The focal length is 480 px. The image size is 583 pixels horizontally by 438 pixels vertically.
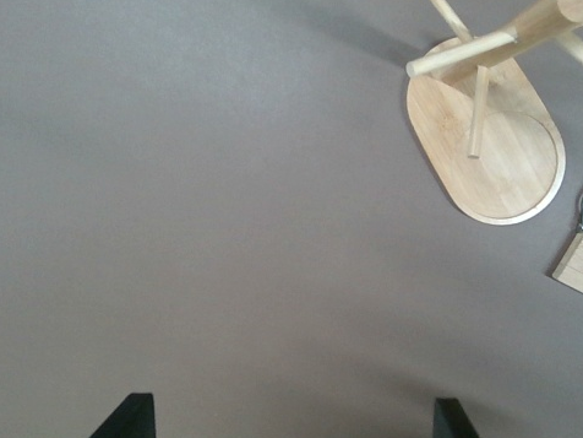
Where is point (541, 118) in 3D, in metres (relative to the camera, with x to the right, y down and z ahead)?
(0.279, -0.112, 0.513)

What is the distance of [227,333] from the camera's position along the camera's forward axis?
1.966 feet

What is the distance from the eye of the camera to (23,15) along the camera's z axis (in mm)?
562

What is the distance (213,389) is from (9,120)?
40.7cm

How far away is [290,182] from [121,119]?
208 millimetres

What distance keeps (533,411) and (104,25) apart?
69.5 centimetres

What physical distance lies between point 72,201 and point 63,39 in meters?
0.184

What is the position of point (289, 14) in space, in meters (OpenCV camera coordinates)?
(-0.001, -0.224, 0.533)

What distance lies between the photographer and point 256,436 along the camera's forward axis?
618 millimetres

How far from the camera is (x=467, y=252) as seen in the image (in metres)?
0.553

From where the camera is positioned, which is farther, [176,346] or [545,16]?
[176,346]

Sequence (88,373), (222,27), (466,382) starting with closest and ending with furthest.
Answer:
(222,27) < (466,382) < (88,373)

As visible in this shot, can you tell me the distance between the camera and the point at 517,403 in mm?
575

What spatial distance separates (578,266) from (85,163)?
0.593m

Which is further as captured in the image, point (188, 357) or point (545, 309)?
point (188, 357)

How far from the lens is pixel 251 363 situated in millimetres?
602

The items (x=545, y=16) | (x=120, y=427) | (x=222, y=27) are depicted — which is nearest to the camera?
(x=120, y=427)

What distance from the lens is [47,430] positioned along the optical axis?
0.647 metres

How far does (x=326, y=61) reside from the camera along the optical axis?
537 mm

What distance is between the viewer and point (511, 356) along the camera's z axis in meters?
0.566

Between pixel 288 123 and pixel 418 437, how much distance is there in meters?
0.431

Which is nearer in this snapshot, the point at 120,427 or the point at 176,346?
the point at 120,427

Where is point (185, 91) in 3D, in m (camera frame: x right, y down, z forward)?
(-0.119, -0.144, 0.557)
